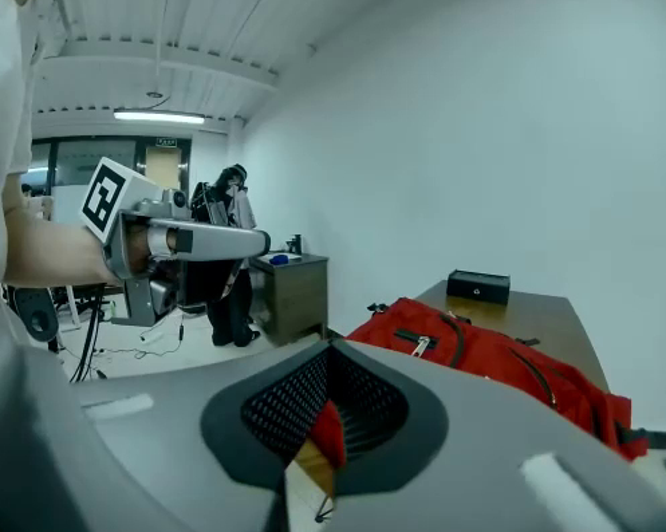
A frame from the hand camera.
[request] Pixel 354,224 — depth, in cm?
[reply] 138.0
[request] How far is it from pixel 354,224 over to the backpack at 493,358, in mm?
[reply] 1227
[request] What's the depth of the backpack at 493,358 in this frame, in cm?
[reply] 23.0
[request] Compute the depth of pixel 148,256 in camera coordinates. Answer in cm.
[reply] 14.8
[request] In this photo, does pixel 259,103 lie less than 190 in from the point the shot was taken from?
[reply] yes
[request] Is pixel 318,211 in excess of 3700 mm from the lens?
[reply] no
